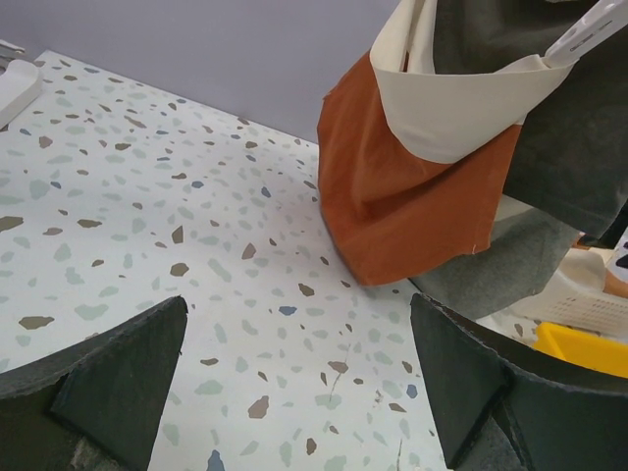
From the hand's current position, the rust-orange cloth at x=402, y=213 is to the right.
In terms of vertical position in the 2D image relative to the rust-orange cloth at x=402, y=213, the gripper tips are further down.
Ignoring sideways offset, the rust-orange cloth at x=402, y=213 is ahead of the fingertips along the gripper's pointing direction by 187 mm.
